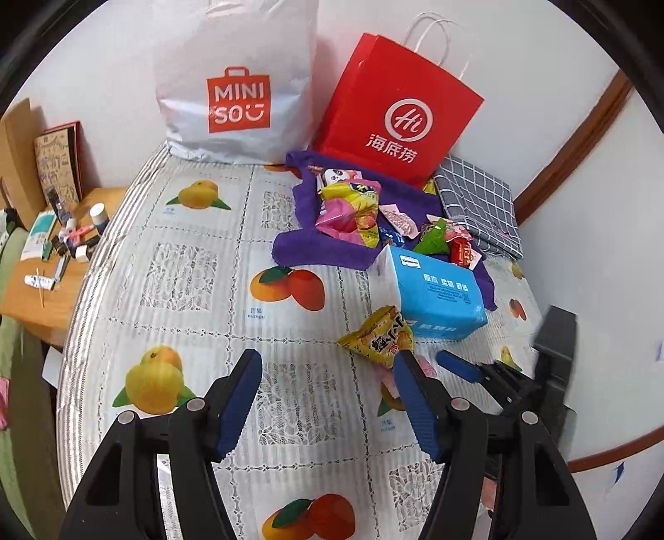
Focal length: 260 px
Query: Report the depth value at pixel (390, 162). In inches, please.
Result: around 16.5 in
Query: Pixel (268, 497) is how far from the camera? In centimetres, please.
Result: around 15.2 cm
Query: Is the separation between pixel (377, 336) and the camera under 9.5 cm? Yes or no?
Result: no
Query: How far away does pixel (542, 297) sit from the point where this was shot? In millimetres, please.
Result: around 592 mm
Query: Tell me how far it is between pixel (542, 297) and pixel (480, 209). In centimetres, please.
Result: around 39.5 cm
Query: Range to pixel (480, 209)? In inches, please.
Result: around 19.9 in
